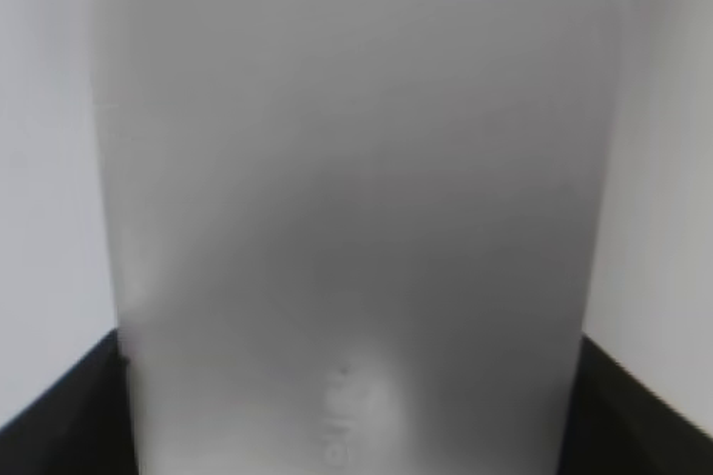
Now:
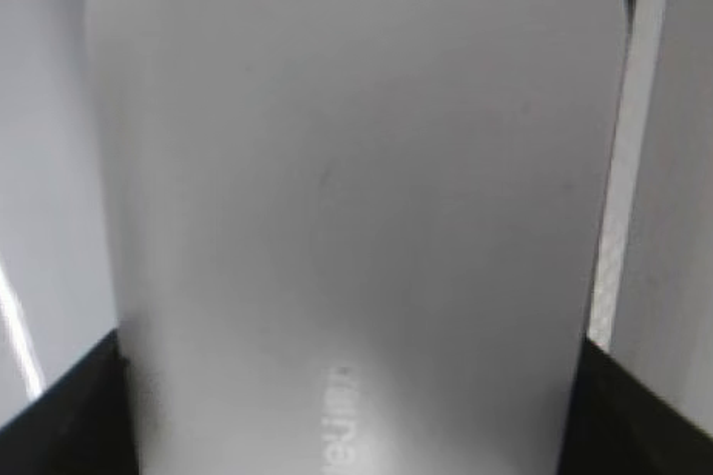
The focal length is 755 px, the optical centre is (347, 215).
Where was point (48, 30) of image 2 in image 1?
out of view
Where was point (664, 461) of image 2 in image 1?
on the gripper
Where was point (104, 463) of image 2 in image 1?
on the gripper
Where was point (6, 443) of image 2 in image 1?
on the gripper
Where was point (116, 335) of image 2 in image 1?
on the gripper
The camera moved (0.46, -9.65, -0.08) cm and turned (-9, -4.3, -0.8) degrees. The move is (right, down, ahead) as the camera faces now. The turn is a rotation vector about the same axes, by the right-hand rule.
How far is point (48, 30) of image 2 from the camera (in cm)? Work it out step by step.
In image 1: out of view, so can't triangulate
Estimated depth ≈ 13.4 cm
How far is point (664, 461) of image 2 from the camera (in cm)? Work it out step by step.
In image 1: it moves with the camera, so can't triangulate
Estimated depth ≈ 7.9 cm
